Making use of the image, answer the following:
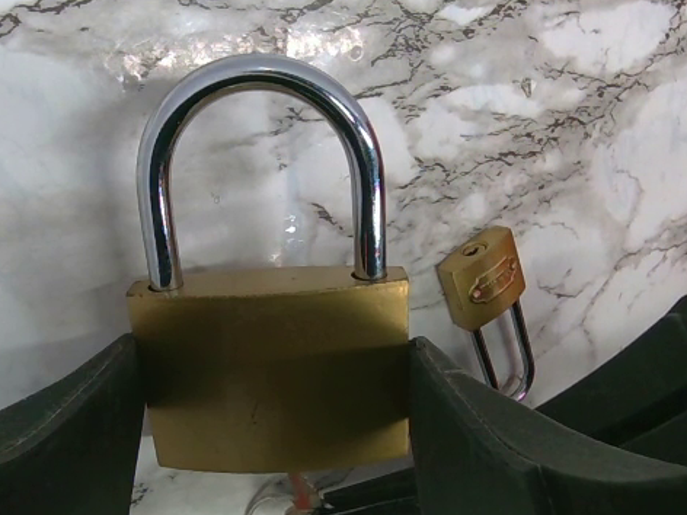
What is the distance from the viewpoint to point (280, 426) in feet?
0.450

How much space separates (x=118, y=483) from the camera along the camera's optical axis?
0.113m

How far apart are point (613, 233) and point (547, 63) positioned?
8.5cm

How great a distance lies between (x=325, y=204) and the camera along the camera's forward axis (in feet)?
0.564

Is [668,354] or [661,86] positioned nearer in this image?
[668,354]

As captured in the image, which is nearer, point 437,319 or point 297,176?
point 297,176

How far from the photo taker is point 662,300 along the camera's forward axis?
0.288 m

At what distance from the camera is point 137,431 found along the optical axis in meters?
0.125

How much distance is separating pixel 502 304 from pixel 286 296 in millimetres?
104

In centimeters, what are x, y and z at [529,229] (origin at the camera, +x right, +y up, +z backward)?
(7.1, 1.1, -22.4)

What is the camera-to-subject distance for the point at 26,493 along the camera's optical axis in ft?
0.246

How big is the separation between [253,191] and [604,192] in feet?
0.520

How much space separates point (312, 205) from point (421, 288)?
0.054 metres

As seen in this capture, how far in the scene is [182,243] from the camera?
150 mm

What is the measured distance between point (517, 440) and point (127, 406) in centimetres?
8.0

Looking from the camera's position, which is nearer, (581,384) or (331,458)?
(331,458)

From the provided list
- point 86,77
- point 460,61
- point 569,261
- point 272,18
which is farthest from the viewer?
point 569,261

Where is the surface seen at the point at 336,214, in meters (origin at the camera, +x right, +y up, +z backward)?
(-0.002, 0.013, -0.175)

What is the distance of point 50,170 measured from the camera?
5.08 inches

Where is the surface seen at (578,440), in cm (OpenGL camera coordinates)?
(3.4, -2.7, -8.4)

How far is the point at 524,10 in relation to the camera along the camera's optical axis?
0.199m

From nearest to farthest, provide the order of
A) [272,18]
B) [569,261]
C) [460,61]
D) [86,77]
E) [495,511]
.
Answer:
[495,511], [86,77], [272,18], [460,61], [569,261]
